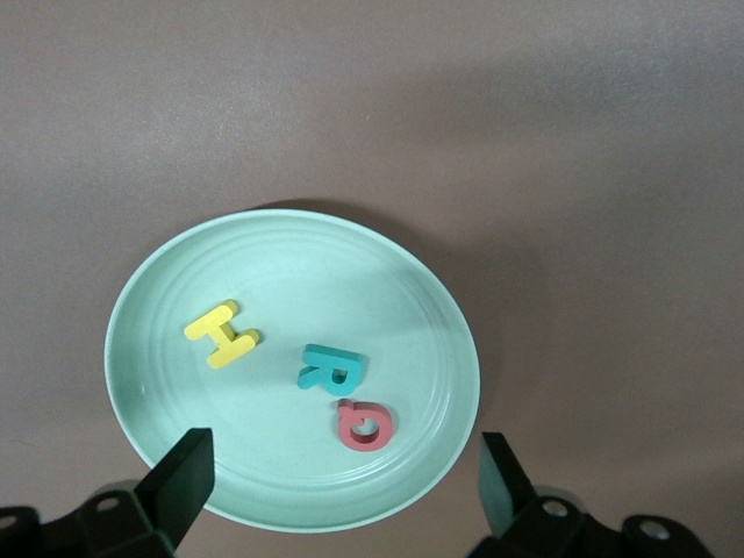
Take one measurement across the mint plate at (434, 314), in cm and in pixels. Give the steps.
Real size ≈ 19.6 cm
Edges: (145, 260), (441, 479)
Apparent size = √((441 − 145)² + (479 − 260)²) = 368 px
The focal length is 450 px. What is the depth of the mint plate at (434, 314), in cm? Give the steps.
Depth = focal length × real size ÷ apparent size = 450 × 19.6 ÷ 368 = 24.0 cm
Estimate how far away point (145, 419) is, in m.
0.258
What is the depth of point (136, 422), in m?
0.254
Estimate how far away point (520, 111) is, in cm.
21.6
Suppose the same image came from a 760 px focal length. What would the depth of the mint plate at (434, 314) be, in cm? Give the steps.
Depth = focal length × real size ÷ apparent size = 760 × 19.6 ÷ 368 = 40.5 cm
